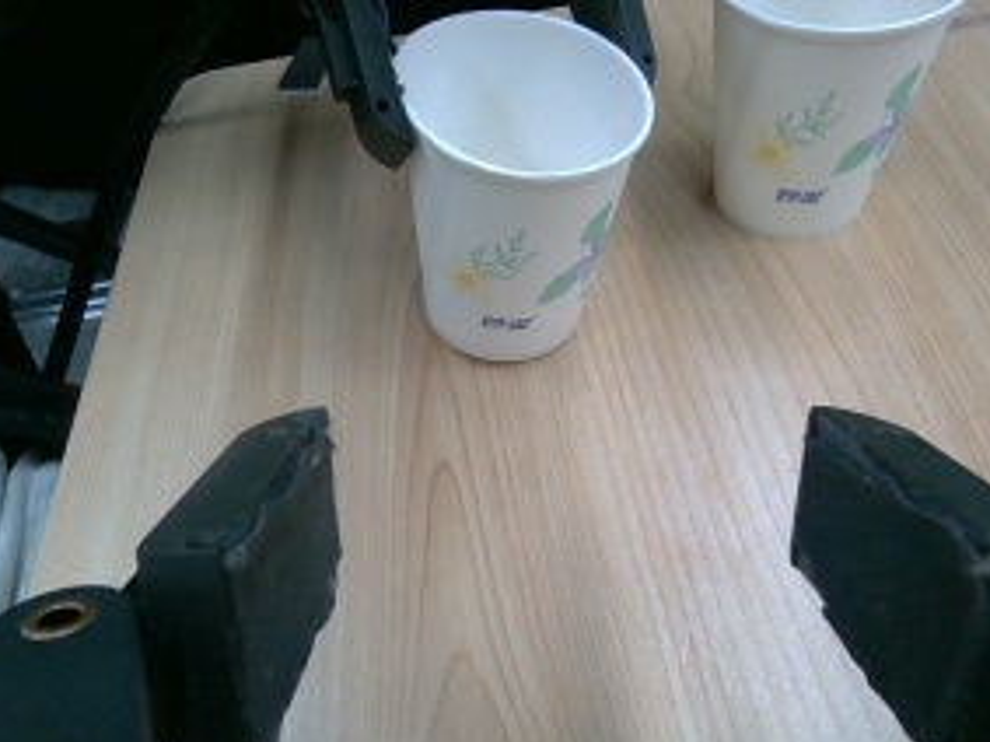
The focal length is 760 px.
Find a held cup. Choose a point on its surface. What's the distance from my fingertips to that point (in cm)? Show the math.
Where the fingertips would meet: at (566, 463), depth ≈ 11.2 cm
Held cup: at (522, 187), depth ≈ 18.6 cm
Forward = object depth - fingertip depth = 18.6 - 11.2 = 7.4 cm
Right of the fingertips ≈ -0.5 cm
Down from the fingertips ≈ -6.3 cm
Straight-line distance = sqrt(forward^2 + right^2 + down^2) = sqrt(7.4^2 + (-0.5)^2 + (-6.3)^2) = 9.7 cm
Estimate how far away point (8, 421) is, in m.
0.27
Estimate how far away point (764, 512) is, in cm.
20.7
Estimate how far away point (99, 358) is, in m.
0.27
